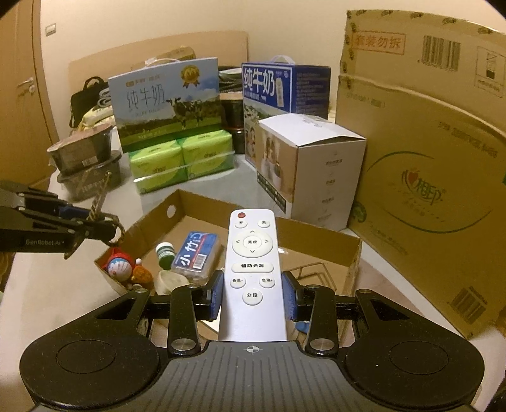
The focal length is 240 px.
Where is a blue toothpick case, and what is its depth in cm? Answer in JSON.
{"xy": [196, 254], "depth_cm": 34.5}
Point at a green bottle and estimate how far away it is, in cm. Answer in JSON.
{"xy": [165, 251], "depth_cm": 35.4}
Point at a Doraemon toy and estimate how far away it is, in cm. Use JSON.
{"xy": [119, 268], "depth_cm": 29.2}
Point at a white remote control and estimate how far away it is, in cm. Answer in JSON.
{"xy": [253, 250], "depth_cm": 15.7}
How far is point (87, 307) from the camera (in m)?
0.294
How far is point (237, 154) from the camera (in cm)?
68.9
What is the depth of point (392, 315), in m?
0.069
